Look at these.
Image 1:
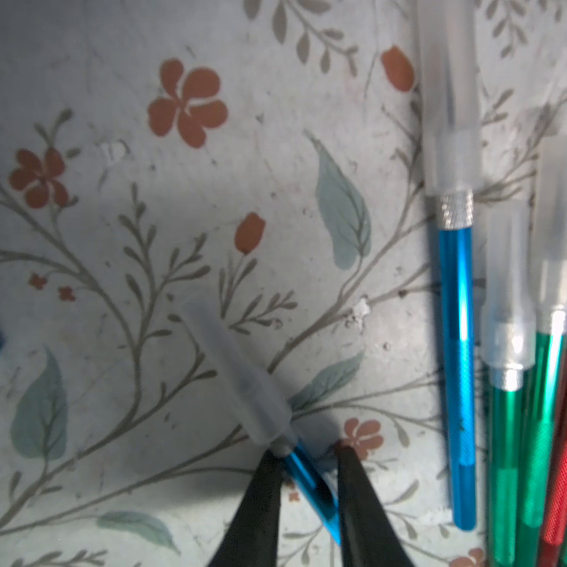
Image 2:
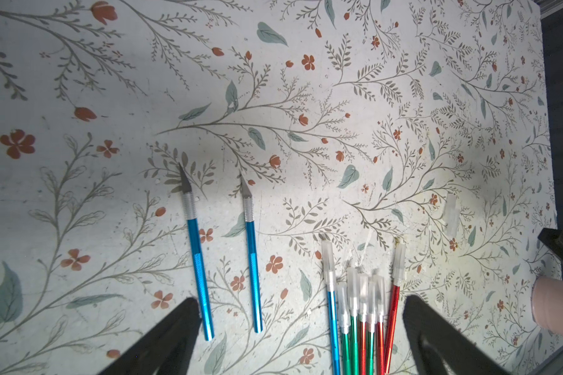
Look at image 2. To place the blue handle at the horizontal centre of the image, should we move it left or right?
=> right
